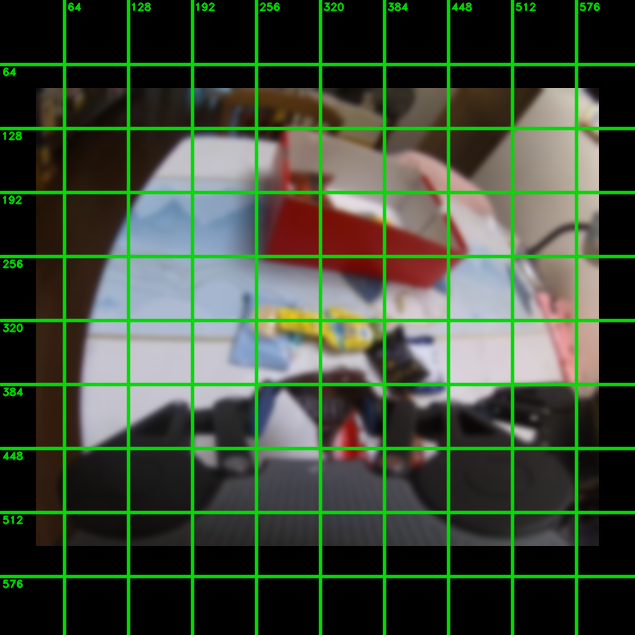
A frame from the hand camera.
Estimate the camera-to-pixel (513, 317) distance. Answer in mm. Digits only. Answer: 522
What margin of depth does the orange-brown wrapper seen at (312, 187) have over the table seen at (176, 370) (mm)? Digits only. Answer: 120
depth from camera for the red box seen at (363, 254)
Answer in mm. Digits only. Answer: 332
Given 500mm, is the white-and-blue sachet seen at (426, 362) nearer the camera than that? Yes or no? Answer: Yes
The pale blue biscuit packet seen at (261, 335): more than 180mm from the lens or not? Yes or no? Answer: Yes
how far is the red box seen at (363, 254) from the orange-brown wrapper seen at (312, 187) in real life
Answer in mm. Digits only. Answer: 134
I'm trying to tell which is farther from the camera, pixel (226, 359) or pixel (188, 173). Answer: pixel (188, 173)
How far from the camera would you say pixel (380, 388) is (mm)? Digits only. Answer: 307
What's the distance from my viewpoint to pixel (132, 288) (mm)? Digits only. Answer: 254
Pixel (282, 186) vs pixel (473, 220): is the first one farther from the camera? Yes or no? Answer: No
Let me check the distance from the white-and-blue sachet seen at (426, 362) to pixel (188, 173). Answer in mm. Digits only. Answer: 487
